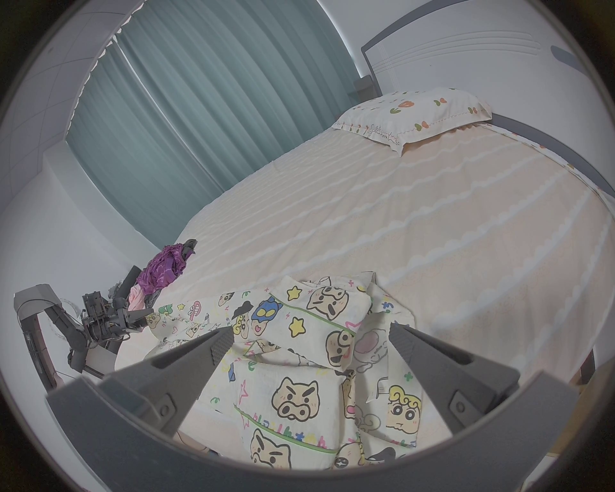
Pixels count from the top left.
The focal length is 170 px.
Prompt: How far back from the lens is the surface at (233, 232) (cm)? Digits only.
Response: 55.3

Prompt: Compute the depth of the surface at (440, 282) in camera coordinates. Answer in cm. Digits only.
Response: 15.4

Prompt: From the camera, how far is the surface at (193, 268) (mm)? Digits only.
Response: 548

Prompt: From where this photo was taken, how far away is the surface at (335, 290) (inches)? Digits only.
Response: 7.1

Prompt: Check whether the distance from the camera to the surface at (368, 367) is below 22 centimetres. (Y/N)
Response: Y

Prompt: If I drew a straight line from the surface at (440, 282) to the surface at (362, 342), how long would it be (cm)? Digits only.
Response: 11.2

